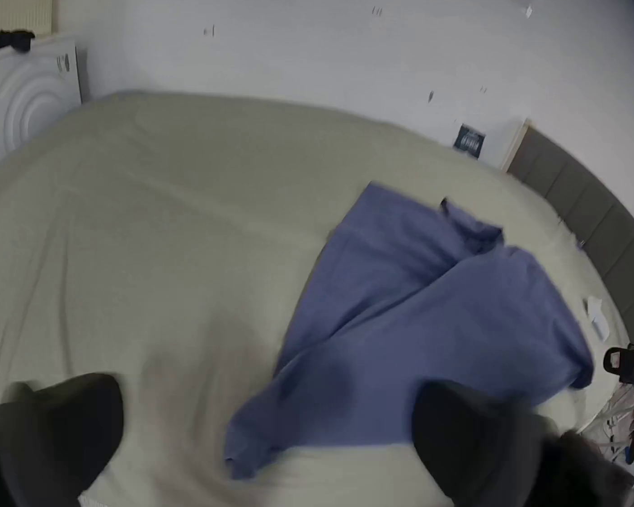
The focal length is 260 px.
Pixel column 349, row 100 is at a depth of 97 cm.
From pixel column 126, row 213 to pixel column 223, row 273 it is 16 cm.
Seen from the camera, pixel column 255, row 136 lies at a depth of 51 cm.
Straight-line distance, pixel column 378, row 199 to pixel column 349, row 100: 80 cm.
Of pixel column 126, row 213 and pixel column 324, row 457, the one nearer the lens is pixel column 324, row 457.
